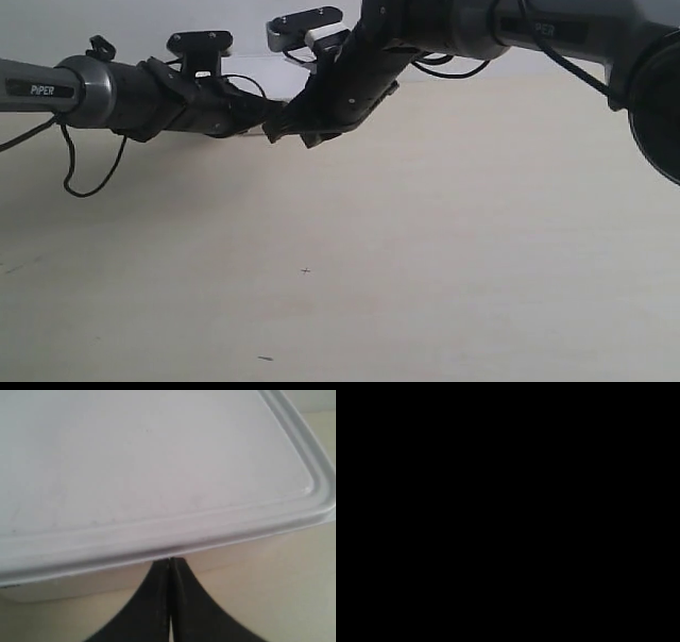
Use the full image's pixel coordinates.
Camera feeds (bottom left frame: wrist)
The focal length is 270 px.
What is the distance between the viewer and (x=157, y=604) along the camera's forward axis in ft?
0.26

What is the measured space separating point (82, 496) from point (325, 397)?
26.1cm

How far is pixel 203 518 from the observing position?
4.73 inches

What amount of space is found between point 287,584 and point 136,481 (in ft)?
0.40

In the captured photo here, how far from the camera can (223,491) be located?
13.0 centimetres

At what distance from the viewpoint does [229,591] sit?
0.17 meters

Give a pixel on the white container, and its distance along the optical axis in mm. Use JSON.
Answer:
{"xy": [157, 467], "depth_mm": 131}

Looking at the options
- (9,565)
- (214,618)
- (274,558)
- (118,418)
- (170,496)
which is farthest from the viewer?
(274,558)

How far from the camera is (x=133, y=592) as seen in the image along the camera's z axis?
6.40 inches

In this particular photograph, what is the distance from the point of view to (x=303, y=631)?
165 mm

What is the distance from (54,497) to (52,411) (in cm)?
5.4

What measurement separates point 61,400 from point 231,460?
0.10 meters

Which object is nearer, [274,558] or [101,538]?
[101,538]

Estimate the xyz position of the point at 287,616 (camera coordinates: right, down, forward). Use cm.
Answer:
(7.1, 6.0, 16.8)

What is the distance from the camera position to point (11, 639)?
14.0 cm

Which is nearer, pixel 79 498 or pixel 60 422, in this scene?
pixel 79 498

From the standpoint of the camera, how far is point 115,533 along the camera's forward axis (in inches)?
4.28

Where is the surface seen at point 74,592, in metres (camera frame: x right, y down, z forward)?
(-0.050, 0.041, 0.149)
